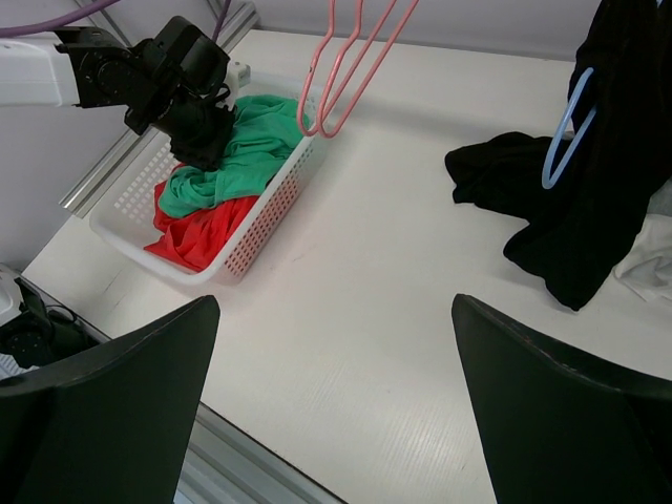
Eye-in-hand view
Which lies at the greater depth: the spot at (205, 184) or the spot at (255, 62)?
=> The spot at (255, 62)
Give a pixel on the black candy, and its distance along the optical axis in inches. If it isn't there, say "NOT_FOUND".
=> NOT_FOUND
